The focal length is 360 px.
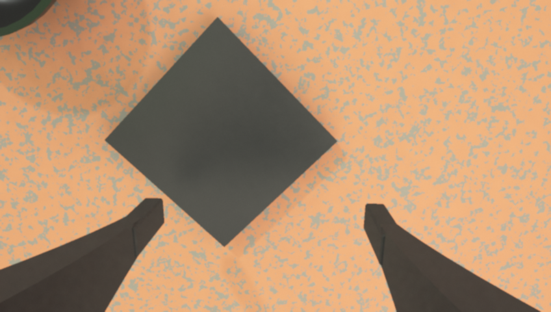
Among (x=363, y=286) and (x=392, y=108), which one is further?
(x=363, y=286)

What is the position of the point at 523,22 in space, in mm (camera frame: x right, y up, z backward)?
(115, 62, -165)

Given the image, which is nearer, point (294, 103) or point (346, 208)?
point (294, 103)

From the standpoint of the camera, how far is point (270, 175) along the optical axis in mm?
173

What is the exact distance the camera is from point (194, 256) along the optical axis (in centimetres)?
19.2

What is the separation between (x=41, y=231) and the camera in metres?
0.189

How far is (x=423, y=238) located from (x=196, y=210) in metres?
0.120

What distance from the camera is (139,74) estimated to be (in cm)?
17.0

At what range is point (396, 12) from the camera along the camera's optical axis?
16.4 cm

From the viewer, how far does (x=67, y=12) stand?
164 mm

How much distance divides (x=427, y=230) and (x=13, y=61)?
22.2 centimetres

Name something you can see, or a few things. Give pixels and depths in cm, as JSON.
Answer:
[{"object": "tile", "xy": [221, 134], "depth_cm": 16.8}]

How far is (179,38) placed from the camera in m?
0.166

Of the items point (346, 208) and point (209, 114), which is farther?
point (346, 208)

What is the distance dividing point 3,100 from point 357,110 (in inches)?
6.77

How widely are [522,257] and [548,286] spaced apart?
0.024 metres

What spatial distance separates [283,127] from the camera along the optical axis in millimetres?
168

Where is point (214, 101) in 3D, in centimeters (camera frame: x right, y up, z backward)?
(-2.8, 2.5, -16.5)
